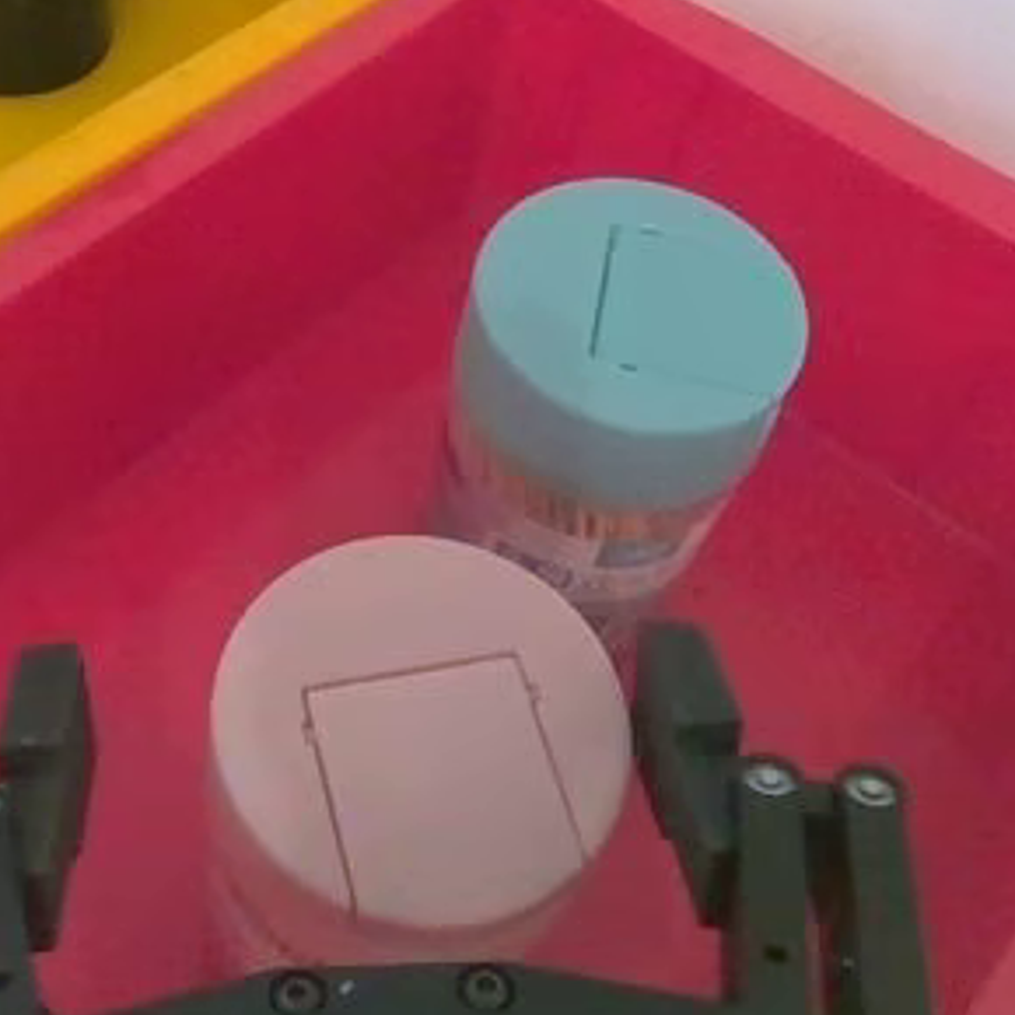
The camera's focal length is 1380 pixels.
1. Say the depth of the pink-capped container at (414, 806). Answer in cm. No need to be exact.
15 cm
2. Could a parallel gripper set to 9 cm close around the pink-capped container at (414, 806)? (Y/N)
Y
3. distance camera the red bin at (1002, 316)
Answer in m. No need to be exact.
0.24 m
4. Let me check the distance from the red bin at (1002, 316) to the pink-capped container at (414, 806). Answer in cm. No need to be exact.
15 cm
